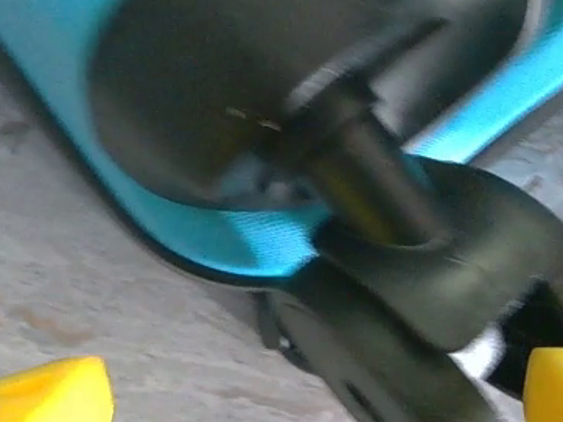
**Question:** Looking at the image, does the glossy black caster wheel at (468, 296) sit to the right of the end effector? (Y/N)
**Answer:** Y

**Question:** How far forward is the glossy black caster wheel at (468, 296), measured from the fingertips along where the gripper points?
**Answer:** 1.0 cm

